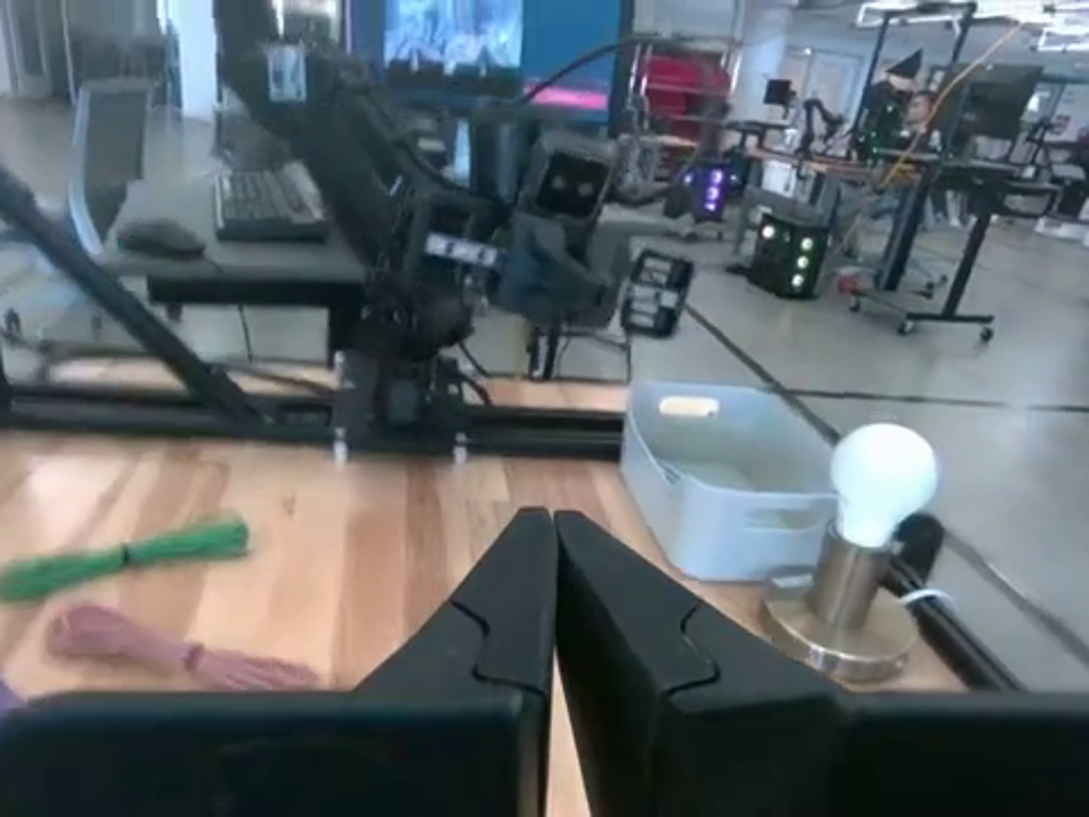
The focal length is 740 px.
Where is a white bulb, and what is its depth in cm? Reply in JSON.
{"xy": [881, 466], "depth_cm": 44.2}
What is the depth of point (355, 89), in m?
0.610
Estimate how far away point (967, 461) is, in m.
2.974
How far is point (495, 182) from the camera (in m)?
0.515
